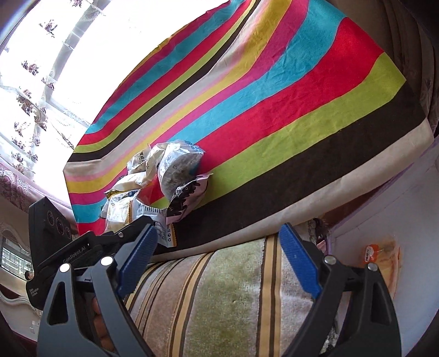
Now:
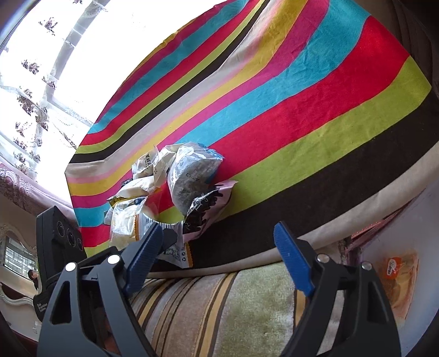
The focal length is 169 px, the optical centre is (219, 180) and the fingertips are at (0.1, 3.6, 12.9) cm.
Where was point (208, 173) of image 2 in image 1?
[192, 165]
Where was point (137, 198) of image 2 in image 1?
[131, 191]
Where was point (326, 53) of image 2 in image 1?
[303, 57]
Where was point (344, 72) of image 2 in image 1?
[318, 73]
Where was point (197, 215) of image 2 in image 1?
[179, 201]
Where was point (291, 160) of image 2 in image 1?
[263, 153]
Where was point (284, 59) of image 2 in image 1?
[265, 63]
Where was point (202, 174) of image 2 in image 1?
[186, 166]
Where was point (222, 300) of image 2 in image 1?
[199, 273]
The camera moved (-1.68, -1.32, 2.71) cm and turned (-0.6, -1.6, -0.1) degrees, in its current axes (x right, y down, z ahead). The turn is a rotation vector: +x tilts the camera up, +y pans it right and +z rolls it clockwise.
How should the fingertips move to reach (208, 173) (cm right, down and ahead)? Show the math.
In image 1: (192, 165)
Lens distortion: too large to triangulate
Depth by eye ≈ 18.2 cm
Right of the camera = (x - centre x) · depth / focal length = (208 - 219) · 18.2 / 169 = -1.2 cm
Down from the camera = (y - centre y) · depth / focal length = (173 - 180) · 18.2 / 169 = -0.8 cm
From the fingertips = (right, down, depth) - fingertips = (-1.2, -0.8, 18.2) - (0.1, 3.6, 12.9) = (-1.3, -4.4, 5.3) cm
Between the fingers? no
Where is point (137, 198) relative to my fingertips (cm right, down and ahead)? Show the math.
In image 1: (131, 191)
Lens distortion: too large to triangulate
Depth by eye ≈ 22.6 cm
Right of the camera ≈ -11.9 cm
Down from the camera ≈ 2.6 cm
From the fingertips = (right, down, depth) - fingertips = (-11.9, 2.6, 22.6) - (0.1, 3.6, 12.9) = (-12.0, -1.0, 9.7) cm
Between the fingers? no
